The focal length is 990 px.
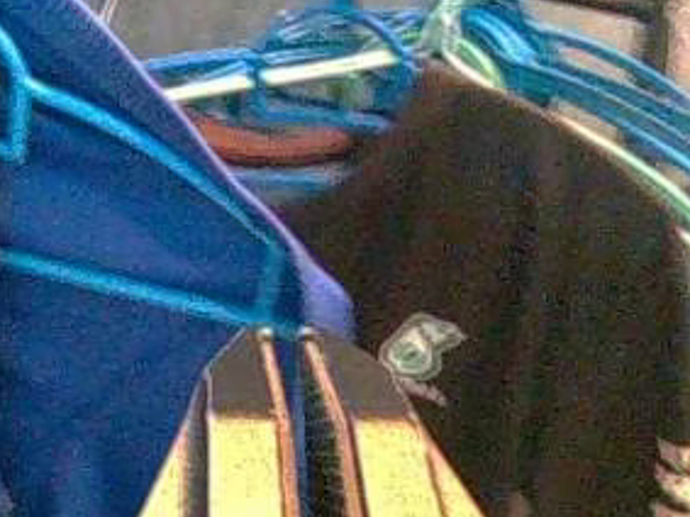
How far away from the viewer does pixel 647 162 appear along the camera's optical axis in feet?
1.514

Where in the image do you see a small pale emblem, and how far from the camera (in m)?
(423,352), 0.473 m

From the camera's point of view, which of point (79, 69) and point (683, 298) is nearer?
point (79, 69)

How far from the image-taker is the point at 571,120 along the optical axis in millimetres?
450

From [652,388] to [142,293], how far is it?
24.4 cm

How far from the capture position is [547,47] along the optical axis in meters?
0.464

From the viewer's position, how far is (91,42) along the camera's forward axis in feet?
1.028

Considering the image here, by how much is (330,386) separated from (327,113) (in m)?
0.363

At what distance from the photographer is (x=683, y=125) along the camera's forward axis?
0.463 meters

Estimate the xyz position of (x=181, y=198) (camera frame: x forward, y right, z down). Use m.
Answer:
(0.337, -0.057, -0.021)

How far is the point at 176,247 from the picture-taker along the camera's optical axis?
0.346 metres

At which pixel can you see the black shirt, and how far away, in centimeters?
(505,367), 47.2 centimeters

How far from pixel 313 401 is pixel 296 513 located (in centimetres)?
1.6

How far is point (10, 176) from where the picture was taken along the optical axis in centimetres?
34.0

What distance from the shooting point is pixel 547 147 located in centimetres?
44.4

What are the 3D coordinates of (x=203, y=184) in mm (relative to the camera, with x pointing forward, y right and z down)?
(329, -48, -26)

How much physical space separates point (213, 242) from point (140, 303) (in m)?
0.037
